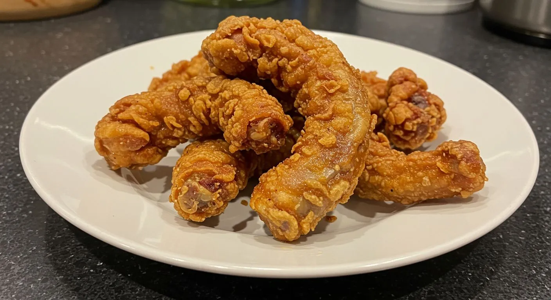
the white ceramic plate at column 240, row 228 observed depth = 0.29 m
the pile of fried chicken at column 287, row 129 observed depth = 0.28 m
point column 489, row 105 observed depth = 0.35 m
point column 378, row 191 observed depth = 0.30 m
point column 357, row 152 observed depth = 0.27 m
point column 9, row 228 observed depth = 0.30 m
